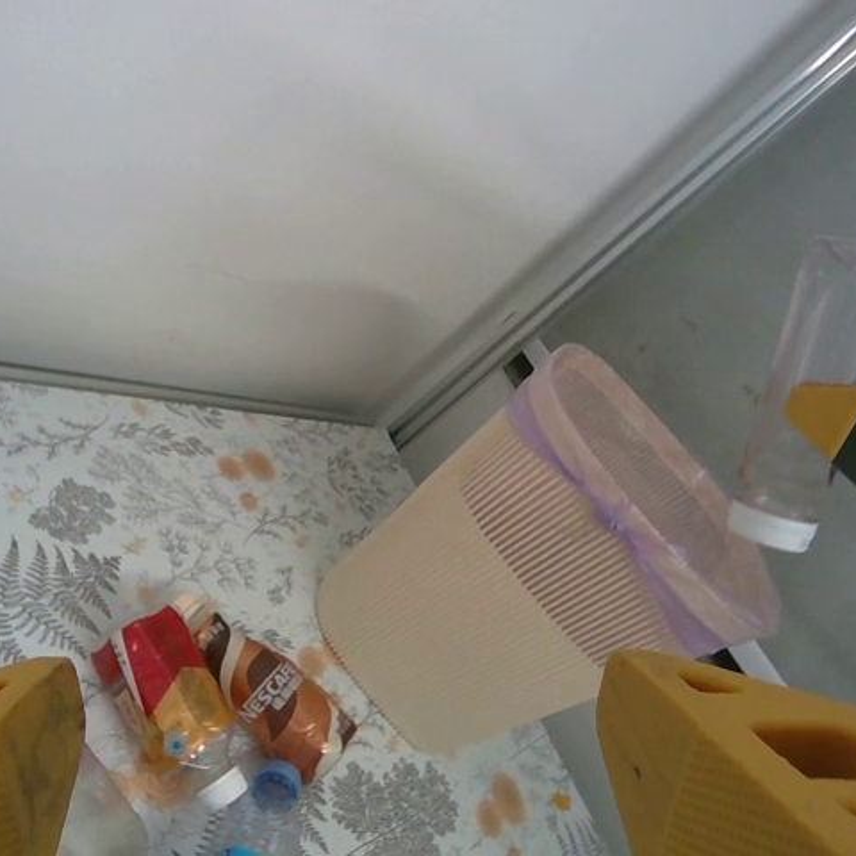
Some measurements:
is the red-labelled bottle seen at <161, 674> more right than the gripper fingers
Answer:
No.
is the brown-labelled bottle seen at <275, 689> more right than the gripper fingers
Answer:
No.
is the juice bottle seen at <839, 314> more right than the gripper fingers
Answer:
Yes.
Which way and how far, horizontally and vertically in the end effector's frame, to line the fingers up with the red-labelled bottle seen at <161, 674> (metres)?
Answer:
The in-plane displacement from the gripper axis to the red-labelled bottle seen at <161, 674> amounts to 0.109m to the left and 0.258m down.
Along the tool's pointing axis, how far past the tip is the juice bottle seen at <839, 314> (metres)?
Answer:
Still 0.253m.
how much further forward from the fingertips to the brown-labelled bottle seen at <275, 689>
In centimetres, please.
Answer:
The brown-labelled bottle seen at <275, 689> is 29.8cm ahead.
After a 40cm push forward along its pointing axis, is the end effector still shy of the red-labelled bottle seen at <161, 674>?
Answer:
No.
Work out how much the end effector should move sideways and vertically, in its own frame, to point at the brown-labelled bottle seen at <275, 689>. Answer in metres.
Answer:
The gripper should go 0.041m to the left and 0.306m down.
